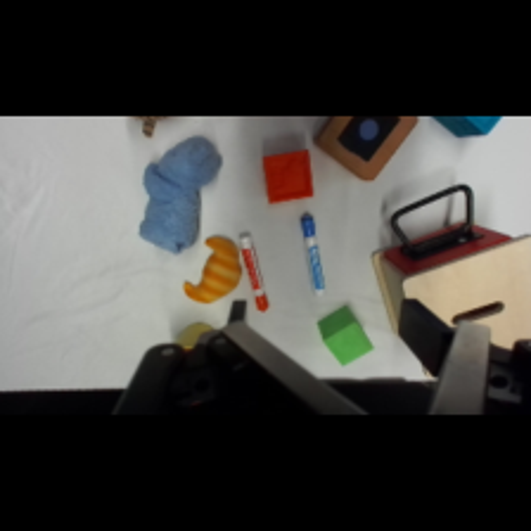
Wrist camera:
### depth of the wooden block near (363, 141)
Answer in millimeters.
346 mm.

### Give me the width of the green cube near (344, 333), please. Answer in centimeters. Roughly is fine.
Around 6 cm across.

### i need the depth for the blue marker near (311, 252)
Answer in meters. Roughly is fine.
0.42 m or so.

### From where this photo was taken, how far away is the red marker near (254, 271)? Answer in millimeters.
Looks like 428 mm.

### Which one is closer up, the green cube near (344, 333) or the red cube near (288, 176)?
It looks like the red cube is nearer.

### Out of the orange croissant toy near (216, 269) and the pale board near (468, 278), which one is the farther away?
The orange croissant toy.

